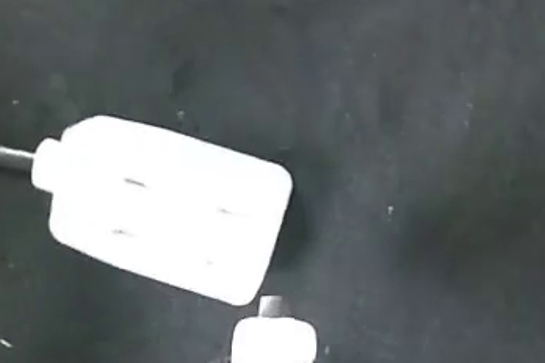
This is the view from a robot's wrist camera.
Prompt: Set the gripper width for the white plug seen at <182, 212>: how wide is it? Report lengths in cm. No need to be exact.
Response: 3 cm

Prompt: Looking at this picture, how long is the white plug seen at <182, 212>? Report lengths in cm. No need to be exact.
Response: 6 cm

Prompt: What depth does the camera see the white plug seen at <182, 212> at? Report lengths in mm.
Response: 151 mm

